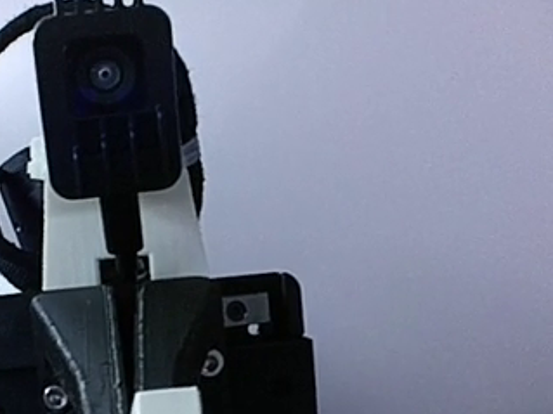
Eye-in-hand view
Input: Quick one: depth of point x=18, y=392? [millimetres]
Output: Roughly 154 millimetres.
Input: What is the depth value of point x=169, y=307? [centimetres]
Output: About 13 centimetres from the camera.
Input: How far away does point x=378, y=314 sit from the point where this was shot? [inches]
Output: Somewhere near 29 inches.
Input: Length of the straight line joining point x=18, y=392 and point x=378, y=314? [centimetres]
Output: It comes to 62 centimetres.
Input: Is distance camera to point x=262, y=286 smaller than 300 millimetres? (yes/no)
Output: Yes
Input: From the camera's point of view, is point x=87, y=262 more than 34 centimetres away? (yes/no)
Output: No
